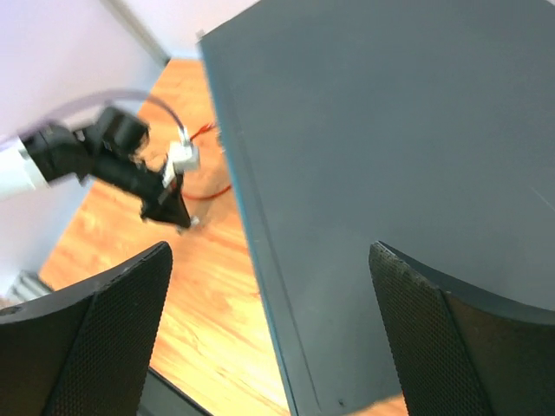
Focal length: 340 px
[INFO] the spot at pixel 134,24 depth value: 0.931 m
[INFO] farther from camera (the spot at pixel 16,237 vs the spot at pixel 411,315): the spot at pixel 16,237
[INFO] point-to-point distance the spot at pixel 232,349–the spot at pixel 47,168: 0.401 m
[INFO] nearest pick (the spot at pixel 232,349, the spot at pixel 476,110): the spot at pixel 476,110
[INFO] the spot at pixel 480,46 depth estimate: 0.263 m
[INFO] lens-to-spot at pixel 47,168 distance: 0.455 m
